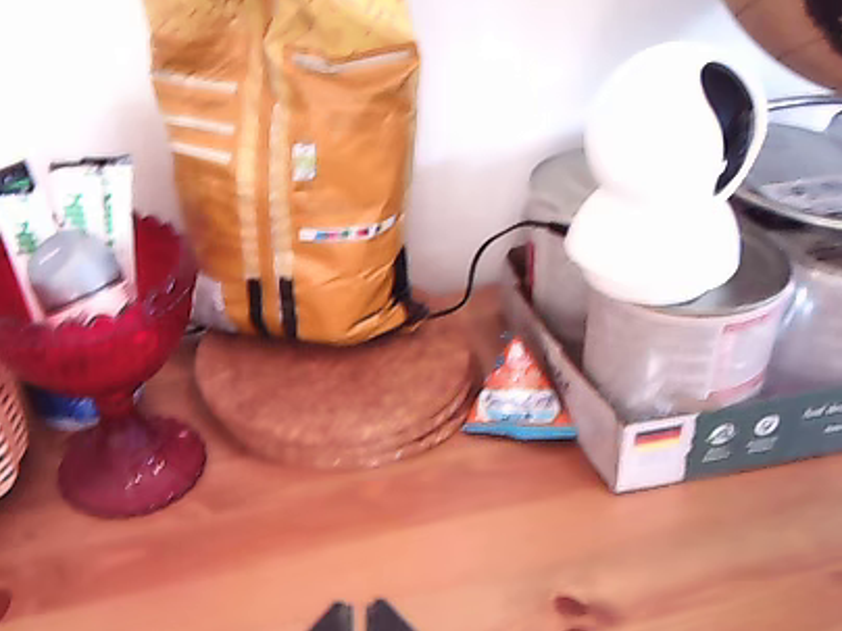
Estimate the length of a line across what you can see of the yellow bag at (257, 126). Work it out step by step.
Physical span ≈ 14.2 cm
Edge pixels: (171, 140), (416, 102)
Span in the image = √((416 - 171)² + (140 - 102)²) = 248 px
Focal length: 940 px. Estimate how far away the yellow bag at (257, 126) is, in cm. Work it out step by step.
Depth = focal length × physical span / span in the image = 940 × 14.2 / 248 = 53.8 cm
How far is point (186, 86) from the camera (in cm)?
52.8
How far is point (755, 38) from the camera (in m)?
0.520
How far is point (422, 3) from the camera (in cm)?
57.4
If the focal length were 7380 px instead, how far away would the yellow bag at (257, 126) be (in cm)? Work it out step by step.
Depth = focal length × physical span / span in the image = 7380 × 14.2 / 248 = 422.6 cm
